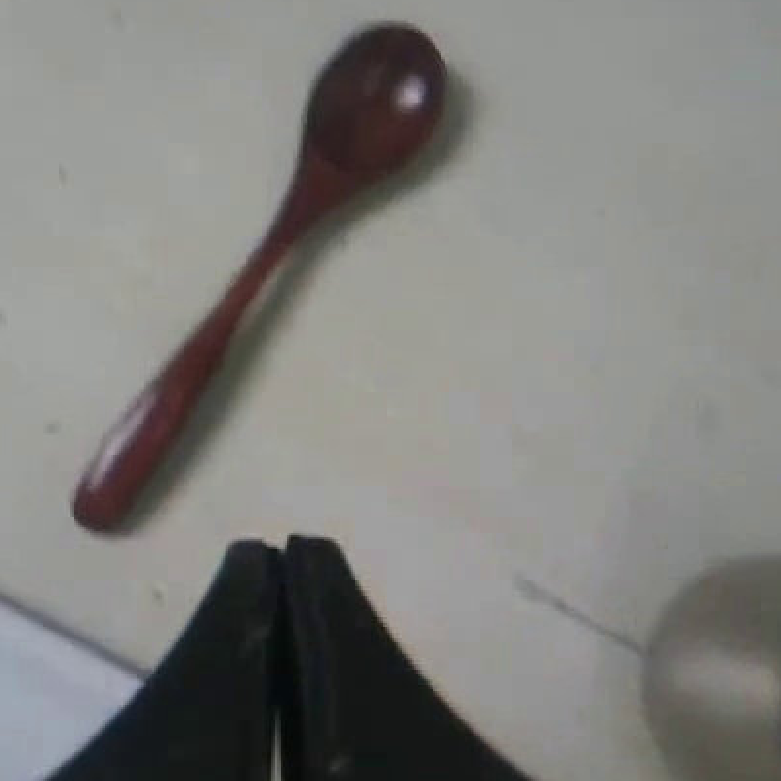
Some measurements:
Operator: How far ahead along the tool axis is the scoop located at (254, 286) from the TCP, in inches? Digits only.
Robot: 7.0
